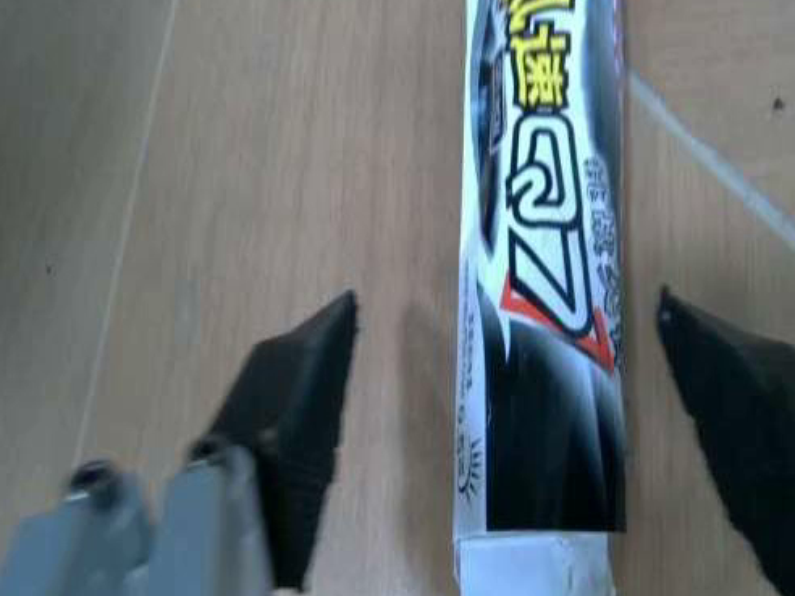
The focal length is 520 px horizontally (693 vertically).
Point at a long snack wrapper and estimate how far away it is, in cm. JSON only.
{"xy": [540, 414], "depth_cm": 11.5}
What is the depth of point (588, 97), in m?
0.13
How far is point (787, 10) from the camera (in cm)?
14.9
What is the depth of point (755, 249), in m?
0.14
